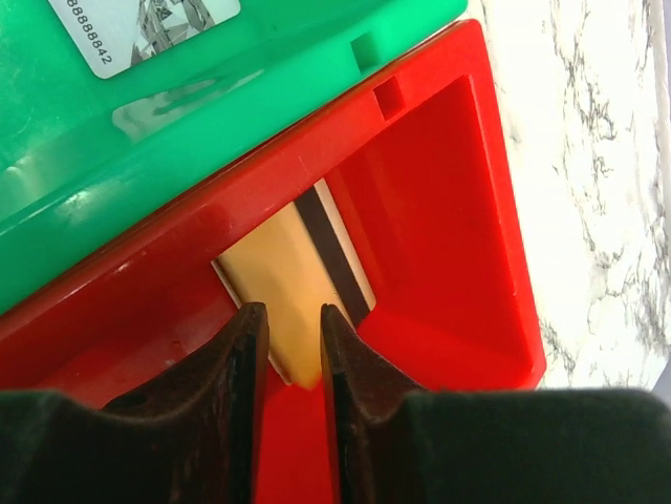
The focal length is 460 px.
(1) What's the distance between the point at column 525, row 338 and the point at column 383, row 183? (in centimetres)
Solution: 6.9 cm
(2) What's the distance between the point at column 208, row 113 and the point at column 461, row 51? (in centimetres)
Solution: 6.3 cm
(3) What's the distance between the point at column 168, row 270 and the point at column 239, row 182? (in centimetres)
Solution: 1.9 cm
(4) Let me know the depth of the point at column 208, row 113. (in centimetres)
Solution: 7.3 cm
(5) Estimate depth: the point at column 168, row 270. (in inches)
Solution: 2.8 in
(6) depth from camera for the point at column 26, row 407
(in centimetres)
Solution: 3.2 cm
